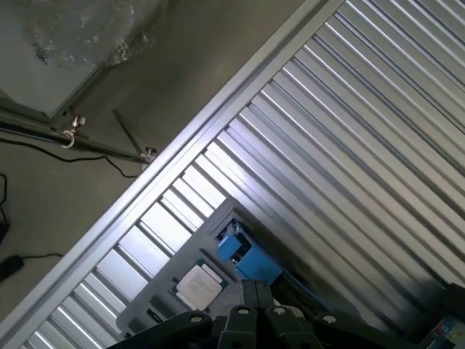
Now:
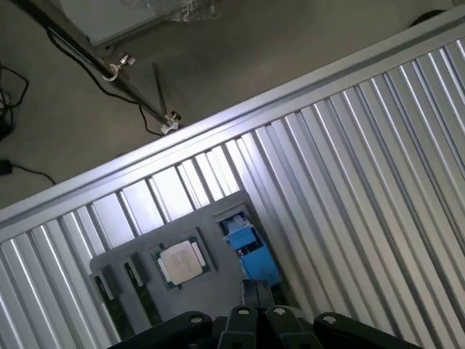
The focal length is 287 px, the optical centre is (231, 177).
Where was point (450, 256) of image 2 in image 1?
[446, 177]
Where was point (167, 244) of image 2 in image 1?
[179, 276]
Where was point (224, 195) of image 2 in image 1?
[214, 209]
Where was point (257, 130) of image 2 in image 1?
[219, 136]
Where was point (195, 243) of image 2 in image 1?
[204, 265]
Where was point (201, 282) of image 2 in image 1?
[226, 298]
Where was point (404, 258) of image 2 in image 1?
[404, 197]
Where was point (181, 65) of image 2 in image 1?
[138, 101]
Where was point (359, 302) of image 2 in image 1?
[380, 255]
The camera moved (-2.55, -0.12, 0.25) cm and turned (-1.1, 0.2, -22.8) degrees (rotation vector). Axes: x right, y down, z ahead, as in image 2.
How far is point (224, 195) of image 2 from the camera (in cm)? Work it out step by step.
Same point in image 1: (214, 209)
Lens distortion: small
Corrected for the turn = (214, 209) rotated by (1.1, -0.2, 22.8) degrees = (203, 194)
Disparity in x = 203 - 224 = -21 px
Pixels from centre = 203 - 231 = -28 px
Depth = (focal length · move right - pixels from centre · move ahead) / disparity = (287 · (-2.55) - (-28) · 0.25) / (-21) = (-731.85 - (-7)) / (-21) = -724.85 / (-21) = 34.5 cm
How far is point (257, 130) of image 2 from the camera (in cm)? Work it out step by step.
Same point in image 1: (219, 136)
Lens distortion: small
Corrected for the turn = (219, 136) rotated by (1.1, -0.2, 22.8) degrees = (236, 129)
Disparity in x = 236 - 257 = -21 px
Pixels from centre = 236 - 231 = 5 px
Depth = (focal length · move right - pixels from centre · move ahead) / disparity = (287 · (-2.55) - 5 · 0.25) / (-21) = (-731.85 - 1.25) / (-21) = -733.1 / (-21) = 34.9 cm
